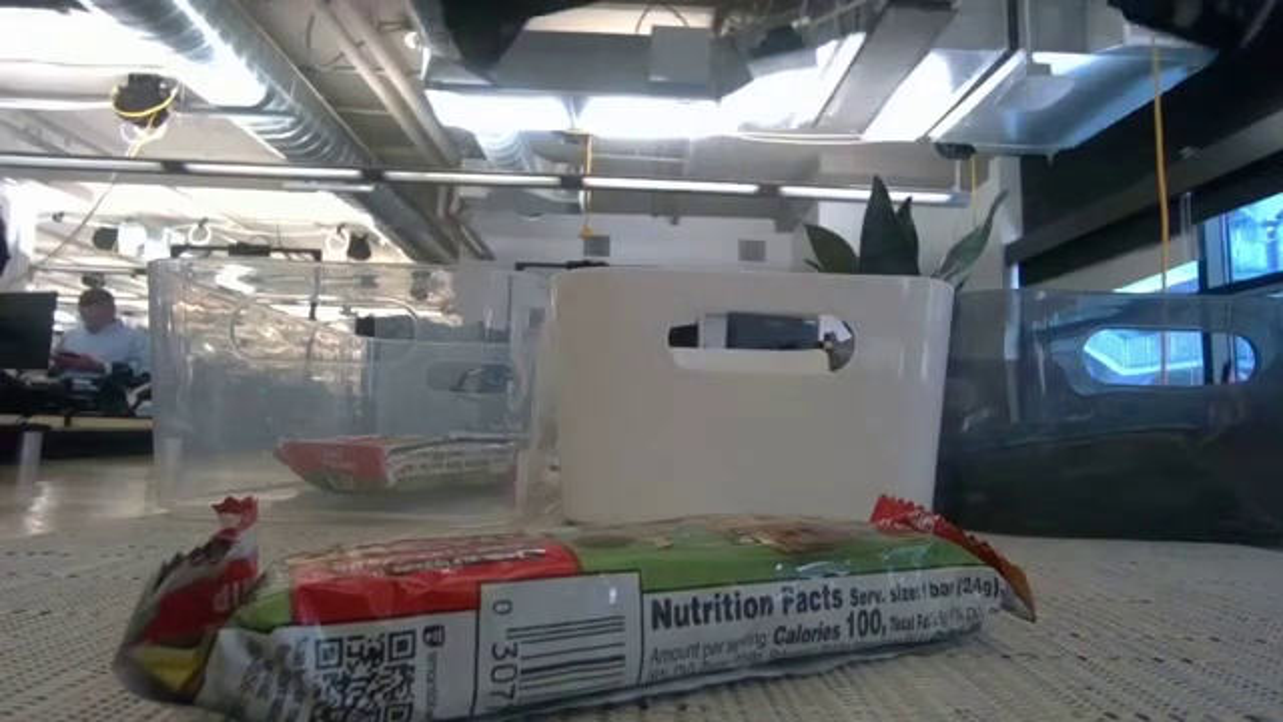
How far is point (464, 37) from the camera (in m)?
0.351
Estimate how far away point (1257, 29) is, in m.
0.304
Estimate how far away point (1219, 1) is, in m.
0.315
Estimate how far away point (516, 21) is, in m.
0.369
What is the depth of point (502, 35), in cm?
37.0
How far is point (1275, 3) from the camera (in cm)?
29.5
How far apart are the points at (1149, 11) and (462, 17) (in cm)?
35.0
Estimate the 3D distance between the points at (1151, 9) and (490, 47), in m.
0.345
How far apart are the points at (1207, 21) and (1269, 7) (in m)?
0.026
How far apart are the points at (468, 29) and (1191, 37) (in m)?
0.361
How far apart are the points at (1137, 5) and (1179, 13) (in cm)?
1.9
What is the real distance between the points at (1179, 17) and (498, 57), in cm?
34.8
